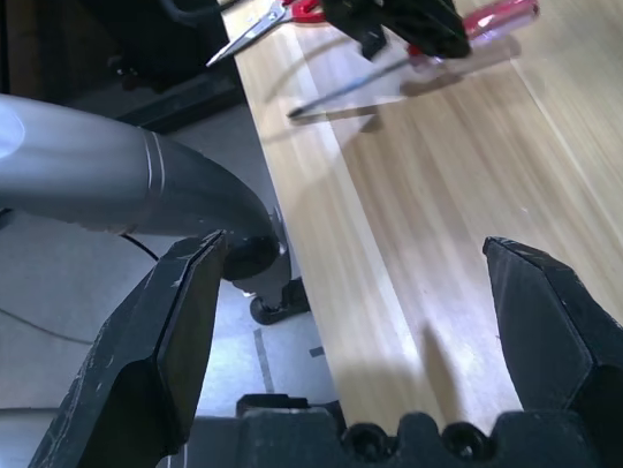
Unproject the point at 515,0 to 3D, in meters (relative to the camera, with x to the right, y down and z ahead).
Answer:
(0.134, -0.154, 0.290)

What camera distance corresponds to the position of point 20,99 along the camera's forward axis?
35.5 cm

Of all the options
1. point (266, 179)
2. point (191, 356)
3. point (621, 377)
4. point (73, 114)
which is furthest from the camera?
point (266, 179)

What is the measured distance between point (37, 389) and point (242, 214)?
864mm

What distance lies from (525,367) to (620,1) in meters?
0.341

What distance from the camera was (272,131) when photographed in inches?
13.26

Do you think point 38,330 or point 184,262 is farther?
point 38,330

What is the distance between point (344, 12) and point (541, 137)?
0.498 feet

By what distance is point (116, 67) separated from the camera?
108.3 centimetres

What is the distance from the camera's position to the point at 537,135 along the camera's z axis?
0.295m

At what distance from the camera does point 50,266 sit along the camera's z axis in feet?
3.805

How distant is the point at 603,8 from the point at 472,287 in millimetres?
230

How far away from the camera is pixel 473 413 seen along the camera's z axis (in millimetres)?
250

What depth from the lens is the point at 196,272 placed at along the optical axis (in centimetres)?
10.0

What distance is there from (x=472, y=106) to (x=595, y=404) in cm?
26.8

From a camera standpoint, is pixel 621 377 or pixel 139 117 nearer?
pixel 621 377

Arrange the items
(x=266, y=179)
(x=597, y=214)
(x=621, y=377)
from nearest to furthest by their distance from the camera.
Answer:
(x=621, y=377)
(x=597, y=214)
(x=266, y=179)

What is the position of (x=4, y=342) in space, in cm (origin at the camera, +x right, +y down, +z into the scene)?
(-75.2, 26.6, 111.9)

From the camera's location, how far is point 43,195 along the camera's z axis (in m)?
0.353

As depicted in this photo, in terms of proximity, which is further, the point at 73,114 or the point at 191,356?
the point at 73,114

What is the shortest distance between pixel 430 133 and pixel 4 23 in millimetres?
1621

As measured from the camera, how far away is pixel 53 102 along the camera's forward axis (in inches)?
49.42

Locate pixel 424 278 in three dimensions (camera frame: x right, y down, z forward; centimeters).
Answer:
(7.0, 2.7, 28.0)
